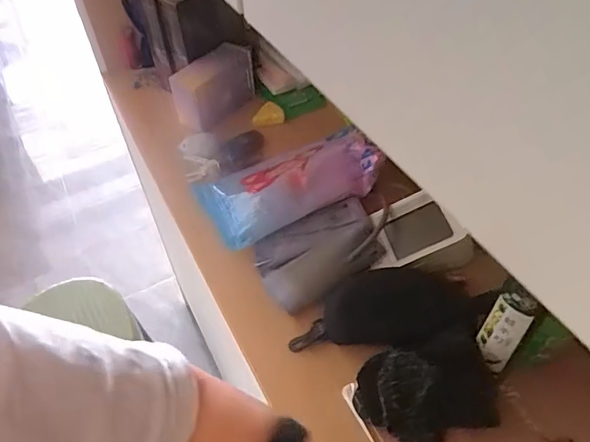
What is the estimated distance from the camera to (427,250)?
1.914 ft

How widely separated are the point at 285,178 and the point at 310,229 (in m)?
0.075

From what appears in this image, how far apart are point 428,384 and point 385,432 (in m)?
0.063

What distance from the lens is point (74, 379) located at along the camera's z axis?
23.6 cm

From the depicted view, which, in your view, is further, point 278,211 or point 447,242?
point 278,211

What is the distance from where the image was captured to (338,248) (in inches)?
22.95

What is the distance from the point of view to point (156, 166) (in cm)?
101.3

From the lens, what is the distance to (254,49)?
0.853 metres

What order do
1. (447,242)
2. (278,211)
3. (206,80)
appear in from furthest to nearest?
(206,80), (278,211), (447,242)

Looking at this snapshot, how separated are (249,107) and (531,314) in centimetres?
58.1

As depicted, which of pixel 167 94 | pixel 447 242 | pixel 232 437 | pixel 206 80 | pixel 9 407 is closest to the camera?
pixel 9 407

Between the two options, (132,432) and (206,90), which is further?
(206,90)

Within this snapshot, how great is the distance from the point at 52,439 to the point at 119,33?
0.916 meters

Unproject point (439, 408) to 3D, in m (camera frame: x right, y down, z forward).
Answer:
(0.136, 0.177, 0.468)

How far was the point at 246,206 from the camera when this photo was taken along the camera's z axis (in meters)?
0.647

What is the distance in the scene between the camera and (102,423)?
24.3 cm

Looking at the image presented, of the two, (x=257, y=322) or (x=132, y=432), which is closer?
(x=132, y=432)

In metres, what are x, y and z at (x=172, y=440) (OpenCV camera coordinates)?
(-0.071, 0.128, 0.281)

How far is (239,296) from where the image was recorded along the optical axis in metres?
0.974

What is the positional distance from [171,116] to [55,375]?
31.12 inches

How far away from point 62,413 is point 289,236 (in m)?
0.434

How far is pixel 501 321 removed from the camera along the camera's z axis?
455 mm

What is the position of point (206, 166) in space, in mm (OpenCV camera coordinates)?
(-137, -84, 748)
